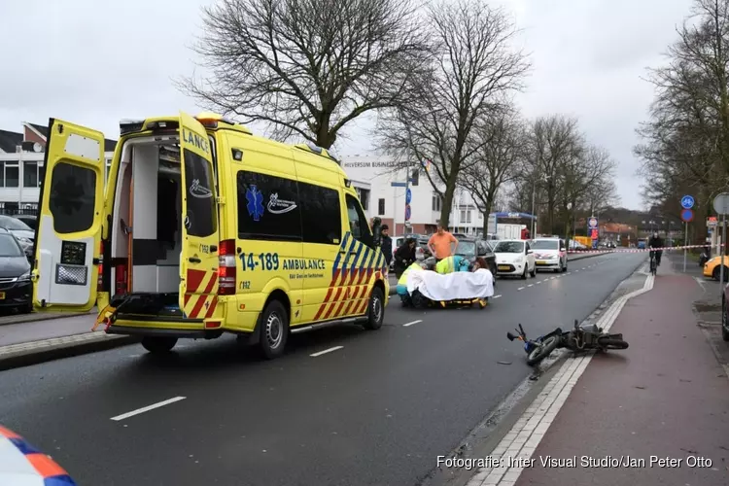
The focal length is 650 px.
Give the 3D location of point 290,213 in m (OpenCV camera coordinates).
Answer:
(-1.00, -0.40, 8.70)

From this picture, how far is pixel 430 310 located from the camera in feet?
48.2

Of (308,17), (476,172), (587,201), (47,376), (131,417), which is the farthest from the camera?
(587,201)

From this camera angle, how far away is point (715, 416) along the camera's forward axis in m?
5.88

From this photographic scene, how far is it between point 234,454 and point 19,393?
10.2 ft

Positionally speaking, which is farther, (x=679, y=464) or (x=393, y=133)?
(x=393, y=133)

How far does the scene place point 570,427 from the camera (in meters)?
5.48

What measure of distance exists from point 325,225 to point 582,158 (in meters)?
56.2

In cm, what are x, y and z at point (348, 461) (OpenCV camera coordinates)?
(-12, 161, 480)

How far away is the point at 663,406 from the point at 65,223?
658 centimetres

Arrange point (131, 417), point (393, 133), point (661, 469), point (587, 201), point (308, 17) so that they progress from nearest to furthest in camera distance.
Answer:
point (661, 469) < point (131, 417) < point (308, 17) < point (393, 133) < point (587, 201)

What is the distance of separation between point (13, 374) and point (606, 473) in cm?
650

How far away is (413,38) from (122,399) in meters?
16.2

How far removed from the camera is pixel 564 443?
504cm

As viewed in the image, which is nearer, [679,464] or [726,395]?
[679,464]

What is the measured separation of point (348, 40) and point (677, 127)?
1535 cm

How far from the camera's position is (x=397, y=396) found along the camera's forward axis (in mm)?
6770

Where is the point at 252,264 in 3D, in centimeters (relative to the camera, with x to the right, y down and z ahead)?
(-135, 26, 779)

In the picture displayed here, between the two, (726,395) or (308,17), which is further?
(308,17)

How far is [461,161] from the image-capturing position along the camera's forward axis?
107 ft

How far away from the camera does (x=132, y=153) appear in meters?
7.99

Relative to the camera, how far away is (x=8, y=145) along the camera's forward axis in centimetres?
5697

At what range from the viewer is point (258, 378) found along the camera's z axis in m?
7.45
